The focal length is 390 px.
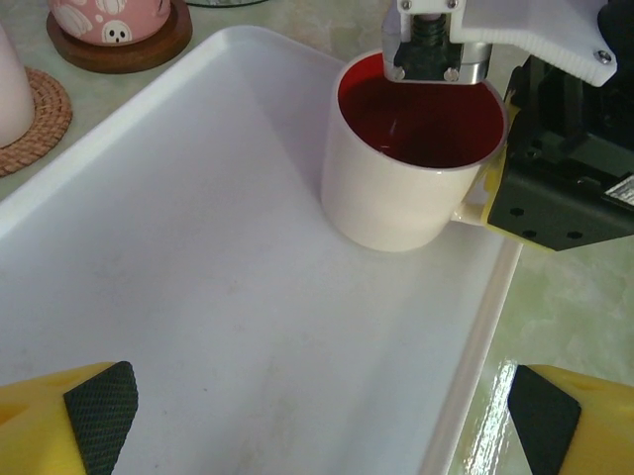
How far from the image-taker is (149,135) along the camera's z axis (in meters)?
0.265

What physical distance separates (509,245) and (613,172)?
11.0cm

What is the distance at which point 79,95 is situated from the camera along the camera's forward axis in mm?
282

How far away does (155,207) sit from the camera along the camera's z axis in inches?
9.34

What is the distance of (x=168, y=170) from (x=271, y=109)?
3.46 inches

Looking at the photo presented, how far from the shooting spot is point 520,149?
150 millimetres

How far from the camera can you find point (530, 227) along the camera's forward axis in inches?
6.96

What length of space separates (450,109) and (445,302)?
10.6 centimetres

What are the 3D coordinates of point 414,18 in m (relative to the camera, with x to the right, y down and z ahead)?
(0.035, -0.079, 0.139)

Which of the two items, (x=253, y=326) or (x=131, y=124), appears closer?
(x=253, y=326)

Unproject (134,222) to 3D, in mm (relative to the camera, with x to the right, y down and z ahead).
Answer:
(-109, -9, 231)

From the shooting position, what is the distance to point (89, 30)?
27.9 cm

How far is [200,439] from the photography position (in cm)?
17.8

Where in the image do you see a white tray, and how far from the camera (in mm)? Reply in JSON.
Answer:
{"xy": [198, 296], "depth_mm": 212}

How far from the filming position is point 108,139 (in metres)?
0.257

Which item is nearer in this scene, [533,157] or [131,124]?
[533,157]

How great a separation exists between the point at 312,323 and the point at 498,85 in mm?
260

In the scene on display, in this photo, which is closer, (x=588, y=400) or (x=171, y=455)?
(x=588, y=400)
